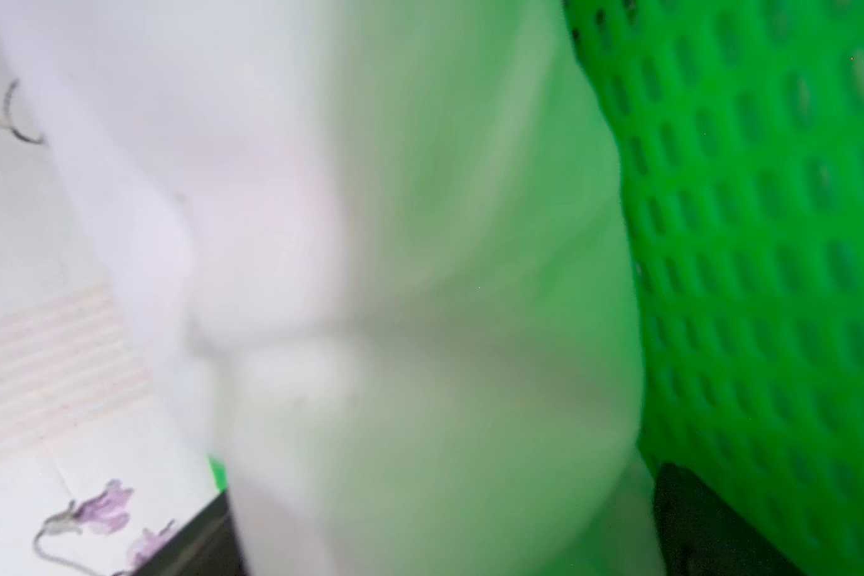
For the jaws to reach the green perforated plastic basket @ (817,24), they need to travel 4 cm to the right, 9 cm up and 0 cm back.
